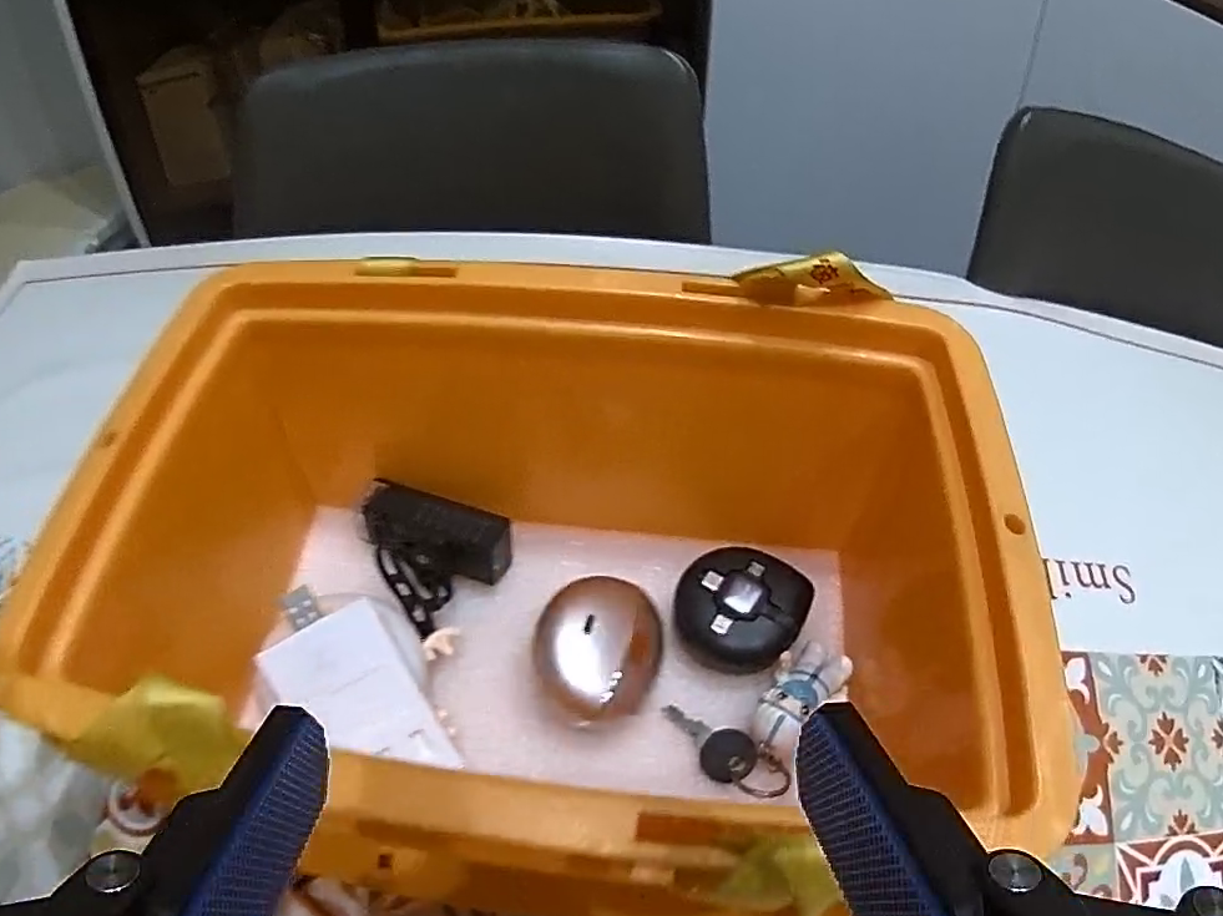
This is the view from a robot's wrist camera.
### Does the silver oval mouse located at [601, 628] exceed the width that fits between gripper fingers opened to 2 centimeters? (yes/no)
yes

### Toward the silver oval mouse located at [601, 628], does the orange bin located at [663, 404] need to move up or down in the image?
down

